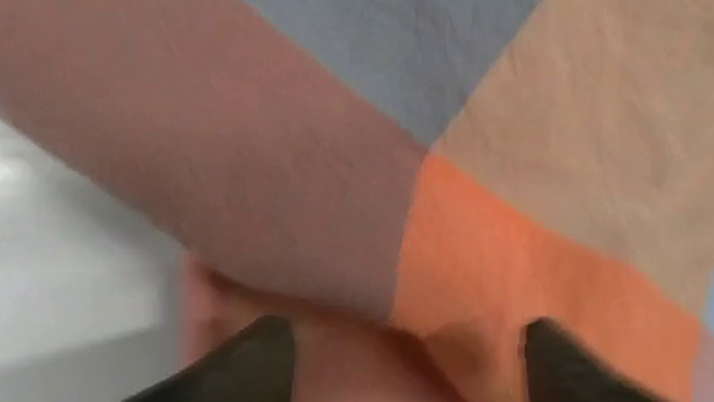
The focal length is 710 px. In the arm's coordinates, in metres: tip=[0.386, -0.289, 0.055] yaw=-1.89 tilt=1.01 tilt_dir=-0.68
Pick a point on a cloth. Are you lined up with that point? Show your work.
Cloth: pixel (453, 80)
Spot straight below the gripper: (360, 322)
Offset right in the picture: about 0.024 m
Offset up in the picture: about 0.061 m
Picture right, in the arm's axes = (cos(yaw), sin(yaw)) = (cos(-1.89), sin(-1.89)) = (-0.314, -0.949)
Picture up, in the arm's axes = (-sin(yaw), cos(yaw)) = (0.949, -0.314)
Move = offset right * picture right + offset up * picture up = 0.024 * (-0.314, -0.949) + 0.061 * (0.949, -0.314) = (0.050, -0.042) m
Goal = tip + move = (0.386, -0.289) + (0.050, -0.042) = (0.436, -0.331) m
Length of the move = sqrt(0.050^2 + (-0.042)^2) = 0.065 m
Lined up (within 0.02 m)? 0.065 >= 0.02, so no
